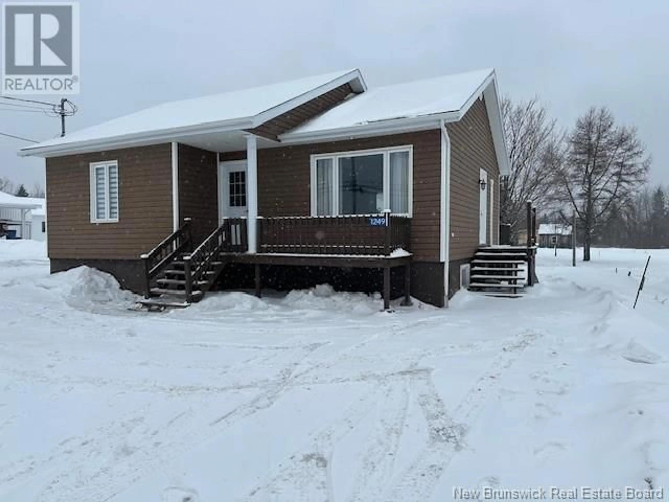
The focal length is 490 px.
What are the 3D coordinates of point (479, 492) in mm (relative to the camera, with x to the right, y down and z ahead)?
(807, 1343, 2750)

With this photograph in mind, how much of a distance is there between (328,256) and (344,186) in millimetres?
2018

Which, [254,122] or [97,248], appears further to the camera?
[97,248]

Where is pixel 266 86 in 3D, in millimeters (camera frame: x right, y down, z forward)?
(-2050, -4976, 14914)

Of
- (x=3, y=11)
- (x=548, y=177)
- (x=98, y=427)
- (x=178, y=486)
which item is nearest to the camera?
(x=178, y=486)

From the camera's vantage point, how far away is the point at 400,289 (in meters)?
10.5

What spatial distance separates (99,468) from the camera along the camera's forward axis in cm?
306

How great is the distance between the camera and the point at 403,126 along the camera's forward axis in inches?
387

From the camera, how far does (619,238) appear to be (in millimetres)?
53594

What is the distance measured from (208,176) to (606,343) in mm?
9450

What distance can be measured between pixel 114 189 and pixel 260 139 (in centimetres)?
435

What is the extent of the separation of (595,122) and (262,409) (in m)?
32.9

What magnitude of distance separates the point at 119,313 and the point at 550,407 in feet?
25.8

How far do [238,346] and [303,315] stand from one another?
2.59m

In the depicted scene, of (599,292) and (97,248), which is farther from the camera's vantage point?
(97,248)

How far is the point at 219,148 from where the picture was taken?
12.0 m

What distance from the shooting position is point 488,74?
40.2ft

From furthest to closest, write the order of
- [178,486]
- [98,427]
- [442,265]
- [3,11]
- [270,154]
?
[3,11] → [270,154] → [442,265] → [98,427] → [178,486]

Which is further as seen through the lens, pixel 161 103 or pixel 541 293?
pixel 161 103

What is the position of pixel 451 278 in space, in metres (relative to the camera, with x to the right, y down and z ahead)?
(2.49, 0.60, 10.55)

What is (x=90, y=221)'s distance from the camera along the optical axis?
12.7m

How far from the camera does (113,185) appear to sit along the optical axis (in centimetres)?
1238

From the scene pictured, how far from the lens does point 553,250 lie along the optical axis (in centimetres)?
4341
